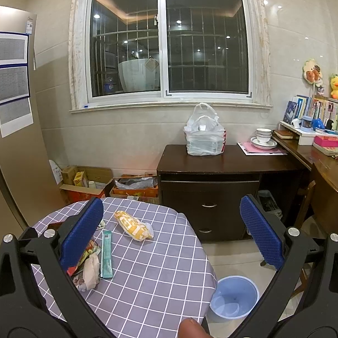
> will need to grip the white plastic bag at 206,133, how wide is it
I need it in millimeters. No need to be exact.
247
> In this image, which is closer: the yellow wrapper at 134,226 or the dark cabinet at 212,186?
yellow wrapper
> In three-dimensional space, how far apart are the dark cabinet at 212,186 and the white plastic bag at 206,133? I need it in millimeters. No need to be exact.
311
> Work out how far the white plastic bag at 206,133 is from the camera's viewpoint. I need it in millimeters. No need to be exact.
994
